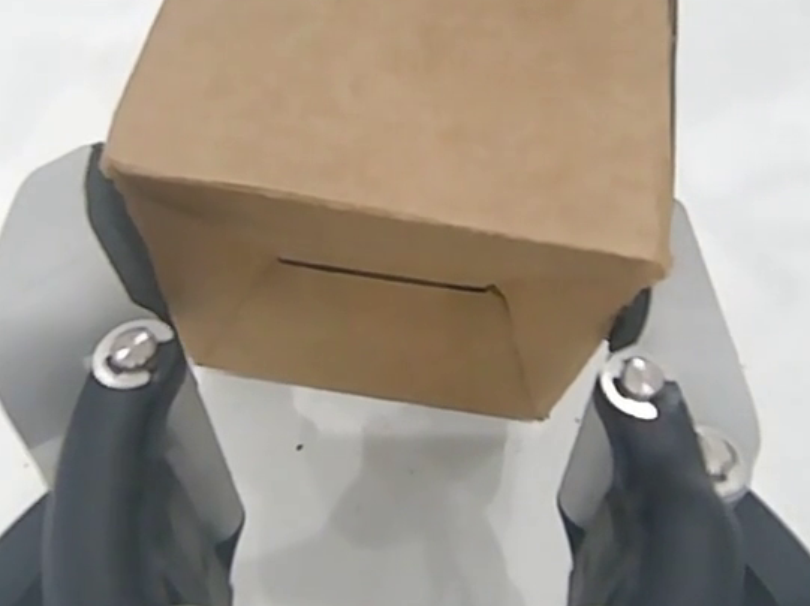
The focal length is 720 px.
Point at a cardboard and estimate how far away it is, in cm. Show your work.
Position in the image: (393, 141)
Endpoints: (132, 77), (672, 139)
Size in pixels = √((672 - 132)² + (139 - 77)²) = 544 px
Real size ≈ 7.5 cm
Distance = focal length · real size / size in pixels = 720 · 7.5 / 544 = 9.9 cm
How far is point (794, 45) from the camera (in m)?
0.217
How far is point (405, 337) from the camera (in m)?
0.121
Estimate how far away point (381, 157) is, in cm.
9.3
